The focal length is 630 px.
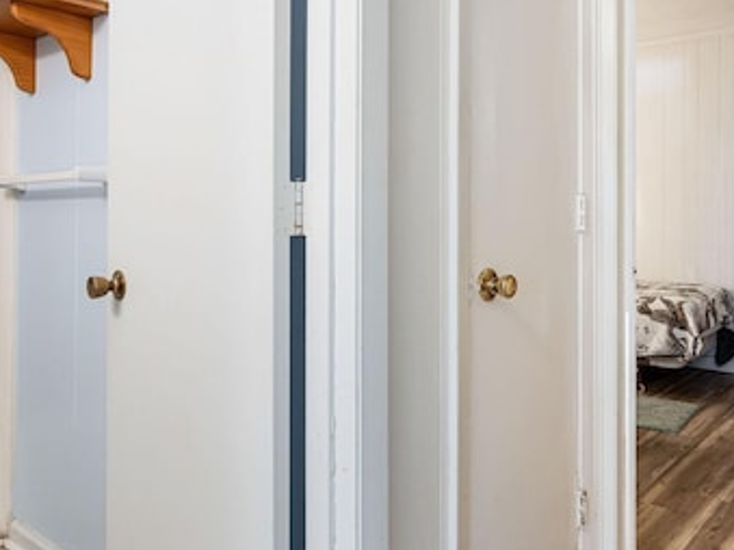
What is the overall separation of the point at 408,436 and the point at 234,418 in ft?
1.02

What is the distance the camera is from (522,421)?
1407 mm

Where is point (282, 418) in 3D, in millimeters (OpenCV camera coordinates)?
(-135, 243, 1122)

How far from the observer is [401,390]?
1.16 m

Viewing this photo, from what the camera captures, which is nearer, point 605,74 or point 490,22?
point 490,22

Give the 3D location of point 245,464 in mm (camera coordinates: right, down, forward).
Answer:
(-203, 330, 1170)

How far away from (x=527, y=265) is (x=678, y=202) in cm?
408

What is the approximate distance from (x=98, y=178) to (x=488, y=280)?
1.11 meters

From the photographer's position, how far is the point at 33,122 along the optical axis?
222 cm

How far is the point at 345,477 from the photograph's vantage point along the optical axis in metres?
1.09

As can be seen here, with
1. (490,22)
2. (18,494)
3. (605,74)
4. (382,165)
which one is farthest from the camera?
(18,494)

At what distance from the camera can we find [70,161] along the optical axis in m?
2.05

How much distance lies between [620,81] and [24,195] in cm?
192

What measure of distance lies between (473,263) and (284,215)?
15.4 inches

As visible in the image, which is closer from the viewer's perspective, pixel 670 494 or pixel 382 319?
pixel 382 319

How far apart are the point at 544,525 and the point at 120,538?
96 cm

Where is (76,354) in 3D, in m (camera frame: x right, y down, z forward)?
(-0.83, 0.23, 2.02)

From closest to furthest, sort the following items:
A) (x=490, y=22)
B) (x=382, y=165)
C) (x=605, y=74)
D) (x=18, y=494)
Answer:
(x=382, y=165) < (x=490, y=22) < (x=605, y=74) < (x=18, y=494)

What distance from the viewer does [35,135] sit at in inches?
86.9

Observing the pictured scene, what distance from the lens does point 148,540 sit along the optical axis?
143 centimetres

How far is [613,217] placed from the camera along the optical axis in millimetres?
1600

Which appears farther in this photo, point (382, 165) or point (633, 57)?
point (633, 57)

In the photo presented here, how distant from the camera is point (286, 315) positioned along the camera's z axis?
3.66ft
